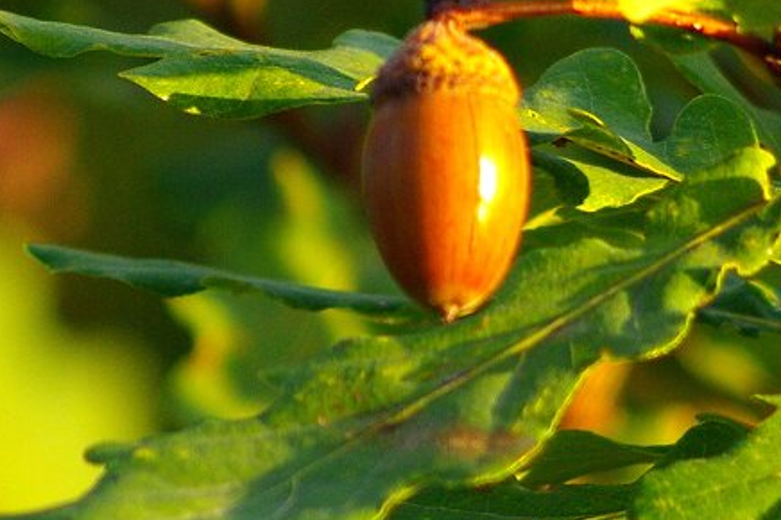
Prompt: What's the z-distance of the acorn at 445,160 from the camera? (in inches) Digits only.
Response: 11.5

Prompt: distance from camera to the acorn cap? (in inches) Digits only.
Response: 11.6

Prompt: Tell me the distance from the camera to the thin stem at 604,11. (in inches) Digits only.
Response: 11.4

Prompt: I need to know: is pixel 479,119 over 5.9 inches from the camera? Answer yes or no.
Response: Yes

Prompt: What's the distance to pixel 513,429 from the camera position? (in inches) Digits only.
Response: 11.0

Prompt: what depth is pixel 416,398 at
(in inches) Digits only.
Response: 11.3

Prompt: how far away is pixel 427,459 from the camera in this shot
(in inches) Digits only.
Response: 10.9

